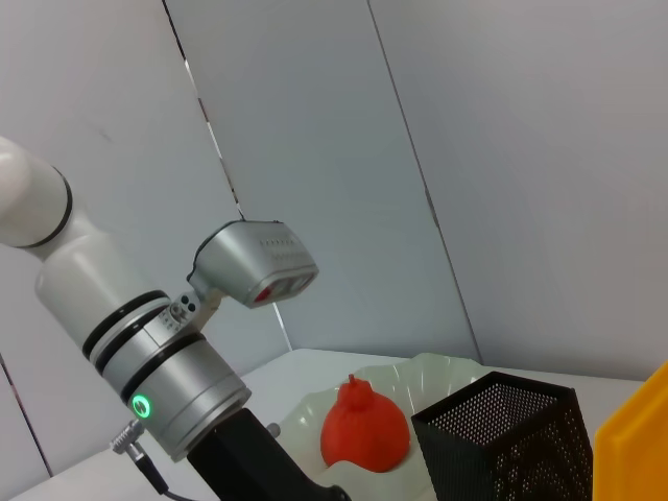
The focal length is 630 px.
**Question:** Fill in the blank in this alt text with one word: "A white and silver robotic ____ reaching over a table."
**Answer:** arm

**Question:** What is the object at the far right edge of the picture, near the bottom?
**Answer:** It is a smooth yellow-orange object that is only partly in view, so I can't tell exactly what it is.

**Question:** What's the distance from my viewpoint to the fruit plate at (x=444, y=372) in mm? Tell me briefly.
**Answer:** The camera is 628 mm from the fruit plate at (x=444, y=372).

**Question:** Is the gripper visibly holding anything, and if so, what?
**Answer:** No held object can be made out, as the end of the arm runs out of the bottom of the picture.

